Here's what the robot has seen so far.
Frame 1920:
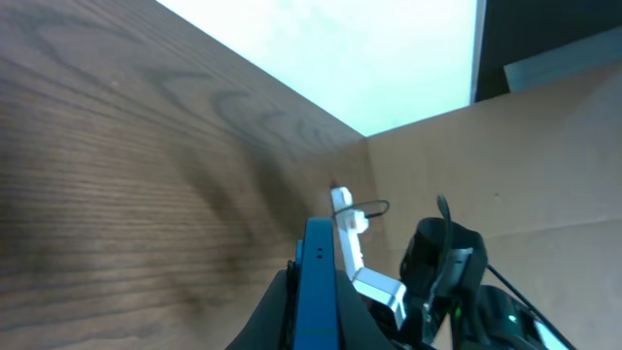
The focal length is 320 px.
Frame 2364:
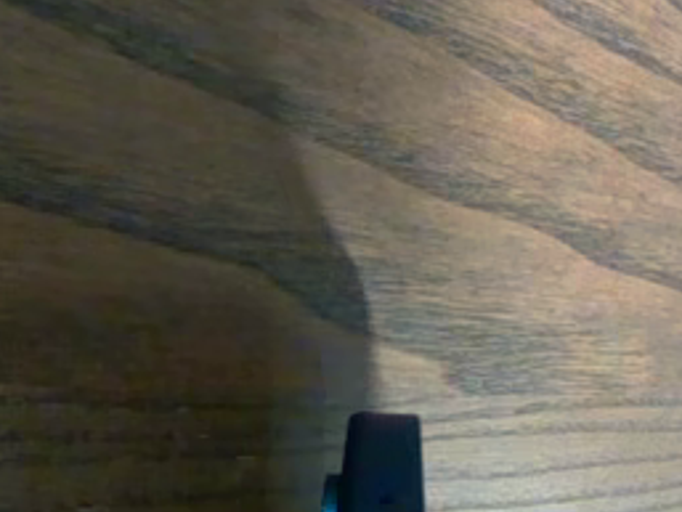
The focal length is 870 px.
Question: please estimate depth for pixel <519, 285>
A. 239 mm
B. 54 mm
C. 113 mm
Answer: C.

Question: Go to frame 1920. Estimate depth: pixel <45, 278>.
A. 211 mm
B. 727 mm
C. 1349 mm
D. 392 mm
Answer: A.

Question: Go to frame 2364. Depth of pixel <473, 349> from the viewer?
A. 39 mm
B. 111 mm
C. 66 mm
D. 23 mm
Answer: B.

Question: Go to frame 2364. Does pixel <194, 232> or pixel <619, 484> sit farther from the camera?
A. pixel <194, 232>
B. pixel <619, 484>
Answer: B.

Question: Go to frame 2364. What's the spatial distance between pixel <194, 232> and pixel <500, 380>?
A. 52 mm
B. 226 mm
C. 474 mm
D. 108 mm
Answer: A.

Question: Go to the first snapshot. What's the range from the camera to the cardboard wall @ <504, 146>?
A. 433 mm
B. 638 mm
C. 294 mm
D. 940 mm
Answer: D.

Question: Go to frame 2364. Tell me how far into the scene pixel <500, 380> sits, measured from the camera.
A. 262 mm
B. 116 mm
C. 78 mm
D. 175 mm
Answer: B.

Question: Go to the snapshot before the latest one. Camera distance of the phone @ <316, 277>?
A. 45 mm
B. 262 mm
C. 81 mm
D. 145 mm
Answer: C.

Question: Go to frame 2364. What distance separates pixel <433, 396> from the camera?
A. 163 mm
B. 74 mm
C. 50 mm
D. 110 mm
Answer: D.

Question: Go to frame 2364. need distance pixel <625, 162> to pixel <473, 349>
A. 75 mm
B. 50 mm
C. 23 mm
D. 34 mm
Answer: D.

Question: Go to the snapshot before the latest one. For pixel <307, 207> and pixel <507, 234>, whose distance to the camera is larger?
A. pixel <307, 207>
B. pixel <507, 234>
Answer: B.

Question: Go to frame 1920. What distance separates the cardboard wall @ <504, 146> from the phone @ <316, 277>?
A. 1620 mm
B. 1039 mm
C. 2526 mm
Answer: B.

